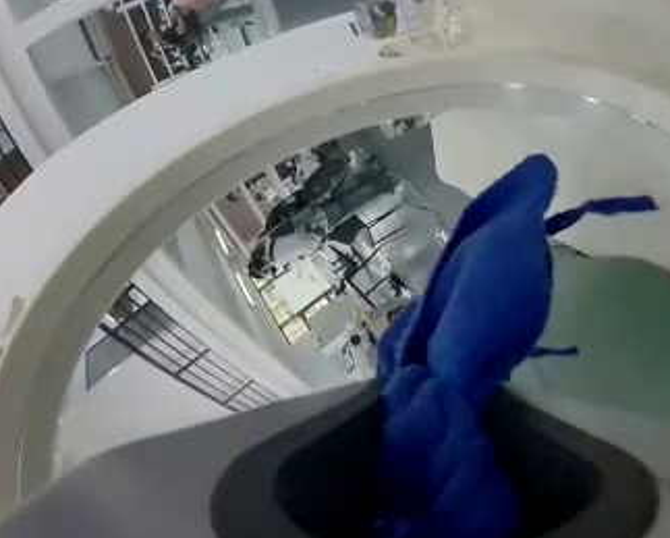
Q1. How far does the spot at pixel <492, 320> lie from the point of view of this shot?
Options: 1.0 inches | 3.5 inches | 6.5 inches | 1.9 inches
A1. 3.5 inches

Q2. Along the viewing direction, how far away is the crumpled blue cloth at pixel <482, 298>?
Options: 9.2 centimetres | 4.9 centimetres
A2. 9.2 centimetres

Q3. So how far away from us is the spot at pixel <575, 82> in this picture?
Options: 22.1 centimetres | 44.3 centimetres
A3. 22.1 centimetres

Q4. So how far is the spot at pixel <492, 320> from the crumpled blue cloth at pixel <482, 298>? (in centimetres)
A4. 0.8 centimetres

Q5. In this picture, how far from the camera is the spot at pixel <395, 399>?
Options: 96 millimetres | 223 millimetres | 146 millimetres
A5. 96 millimetres

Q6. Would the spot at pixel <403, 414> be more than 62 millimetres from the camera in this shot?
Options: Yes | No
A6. Yes

